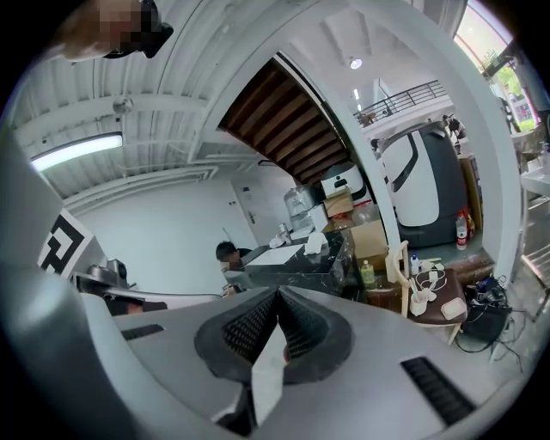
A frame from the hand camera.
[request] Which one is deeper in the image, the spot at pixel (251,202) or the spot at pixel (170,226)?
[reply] The spot at pixel (251,202)
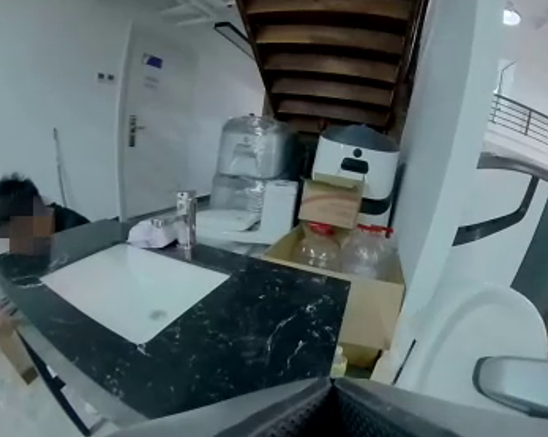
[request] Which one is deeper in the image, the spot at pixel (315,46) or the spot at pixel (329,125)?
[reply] The spot at pixel (329,125)
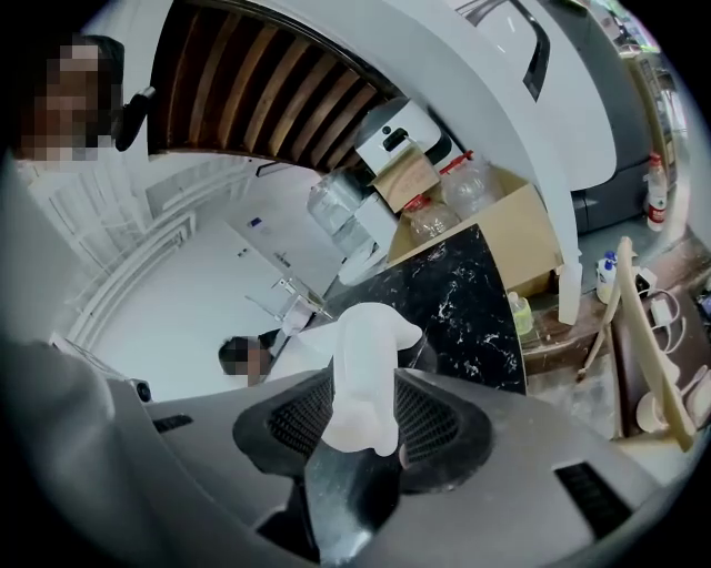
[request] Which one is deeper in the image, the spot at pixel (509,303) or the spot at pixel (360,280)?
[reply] The spot at pixel (360,280)
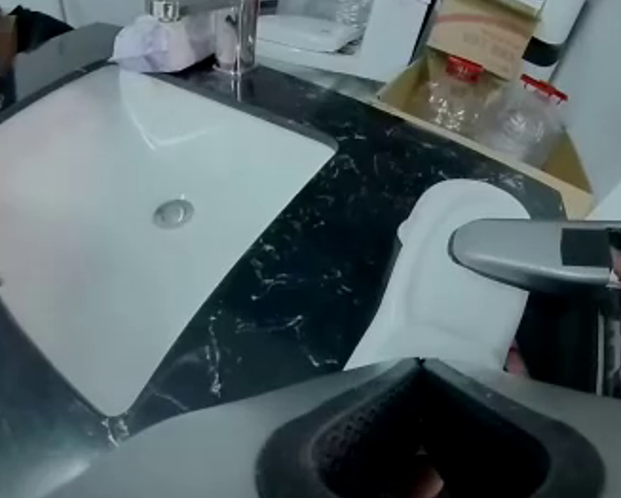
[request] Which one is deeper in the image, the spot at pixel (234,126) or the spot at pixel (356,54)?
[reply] The spot at pixel (356,54)
